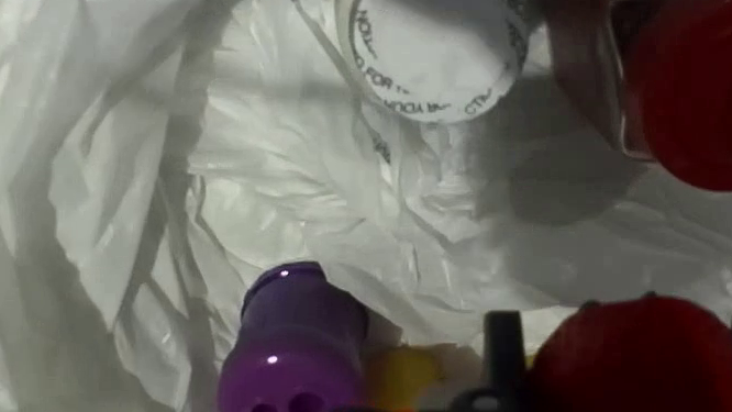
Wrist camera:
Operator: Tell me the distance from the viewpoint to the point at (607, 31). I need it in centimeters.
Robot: approx. 18.5 cm
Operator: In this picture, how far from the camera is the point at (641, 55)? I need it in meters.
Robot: approx. 0.168 m
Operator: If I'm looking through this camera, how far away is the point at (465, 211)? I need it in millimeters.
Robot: approx. 259 mm
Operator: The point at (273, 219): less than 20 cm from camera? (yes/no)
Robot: no
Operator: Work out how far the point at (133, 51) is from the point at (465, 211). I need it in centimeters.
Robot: approx. 10.8 cm
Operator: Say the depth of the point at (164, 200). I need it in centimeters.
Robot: approx. 26.8 cm
